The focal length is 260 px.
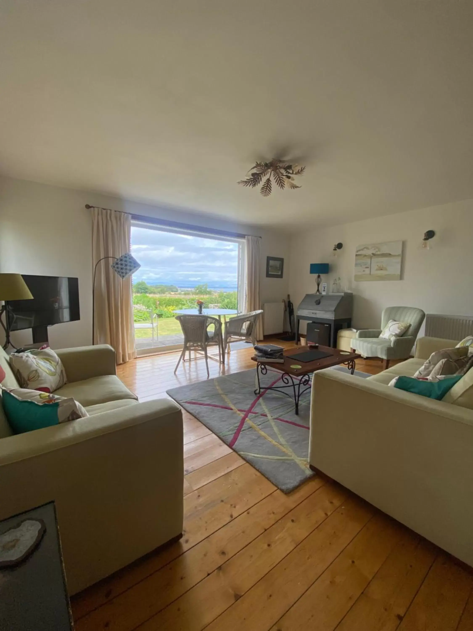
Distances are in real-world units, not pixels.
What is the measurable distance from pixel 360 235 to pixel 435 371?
371 centimetres

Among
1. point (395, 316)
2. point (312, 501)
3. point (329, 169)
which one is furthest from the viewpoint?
point (395, 316)

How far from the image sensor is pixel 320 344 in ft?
15.3

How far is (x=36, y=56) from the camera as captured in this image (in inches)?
53.3

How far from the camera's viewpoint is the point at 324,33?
3.94ft

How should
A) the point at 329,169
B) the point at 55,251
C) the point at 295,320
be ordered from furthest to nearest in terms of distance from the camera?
the point at 295,320
the point at 55,251
the point at 329,169

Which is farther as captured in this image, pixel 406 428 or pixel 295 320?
pixel 295 320

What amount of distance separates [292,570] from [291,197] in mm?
3515

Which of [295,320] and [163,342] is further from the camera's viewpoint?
[295,320]

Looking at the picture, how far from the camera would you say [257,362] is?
99.0 inches

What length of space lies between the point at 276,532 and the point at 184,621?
1.61 feet

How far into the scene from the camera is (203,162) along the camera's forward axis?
8.00ft

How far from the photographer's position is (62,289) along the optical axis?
112 inches

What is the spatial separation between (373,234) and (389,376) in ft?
10.5

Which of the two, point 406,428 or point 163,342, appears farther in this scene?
point 163,342

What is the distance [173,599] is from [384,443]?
3.53 ft

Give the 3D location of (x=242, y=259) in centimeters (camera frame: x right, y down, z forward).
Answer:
(13, -113, 518)

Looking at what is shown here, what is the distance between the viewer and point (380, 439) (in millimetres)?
1242

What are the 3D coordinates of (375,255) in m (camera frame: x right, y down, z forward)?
(2.36, -1.01, 4.39)

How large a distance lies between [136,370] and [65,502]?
9.02 feet

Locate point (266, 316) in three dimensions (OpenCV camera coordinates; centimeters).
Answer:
(65, 2, 555)

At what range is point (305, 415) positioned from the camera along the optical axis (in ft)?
7.55

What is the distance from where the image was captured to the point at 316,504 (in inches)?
54.6
